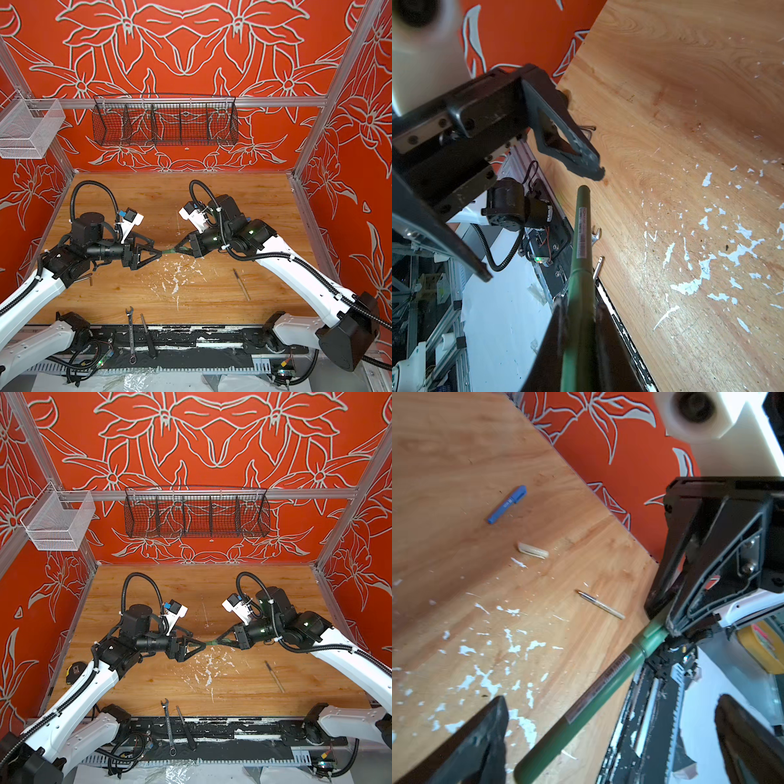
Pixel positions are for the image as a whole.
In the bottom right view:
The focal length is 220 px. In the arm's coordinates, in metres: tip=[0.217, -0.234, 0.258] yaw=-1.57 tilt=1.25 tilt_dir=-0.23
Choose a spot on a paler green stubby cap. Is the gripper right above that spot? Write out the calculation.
Paler green stubby cap: at (652, 637)
Going straight down, the gripper lands at: (583, 717)
Offset right in the picture ≈ 0.028 m
Offset up in the picture ≈ 0.037 m
Picture right, in the arm's axes = (cos(yaw), sin(yaw)) = (cos(-1.57), sin(-1.57)) = (0.001, -1.000)
Picture up, in the arm's axes = (-sin(yaw), cos(yaw)) = (1.000, 0.001)
Move = offset right × picture right + offset up × picture up = 0.028 × (0.001, -1.000) + 0.037 × (1.000, 0.001) = (0.037, -0.028) m
Target = tip + move = (0.217, -0.234) + (0.037, -0.028) = (0.254, -0.262) m
Length of the move = √(0.037² + (-0.028)²) = 0.046 m
Lined up (within 0.02 m)? 0.046 ≥ 0.02, so no
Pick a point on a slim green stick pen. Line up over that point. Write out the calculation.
Slim green stick pen: at (584, 707)
Going straight down, the gripper lands at: (583, 717)
Offset right in the picture ≈ 0.000 m
Offset up in the picture ≈ 0.004 m
Picture right, in the arm's axes = (cos(yaw), sin(yaw)) = (cos(-1.57), sin(-1.57)) = (0.001, -1.000)
Picture up, in the arm's axes = (-sin(yaw), cos(yaw)) = (1.000, 0.001)
Move = offset right × picture right + offset up × picture up = 0.000 × (0.001, -1.000) + 0.004 × (1.000, 0.001) = (0.004, 0.000) m
Target = tip + move = (0.217, -0.234) + (0.004, 0.000) = (0.221, -0.234) m
Length of the move = √(0.004² + 0.000²) = 0.004 m
Lined up before moving (within 0.02 m)? 0.004 < 0.02, so yes
